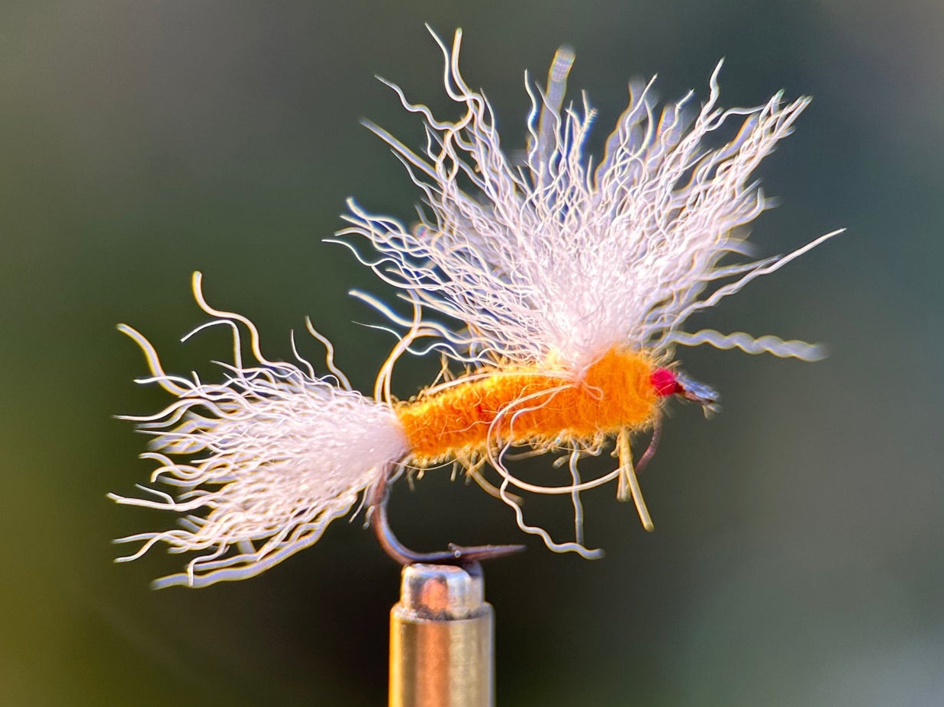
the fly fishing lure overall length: 2 centimeters.
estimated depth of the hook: 4 centimeters.
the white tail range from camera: 4 centimeters.
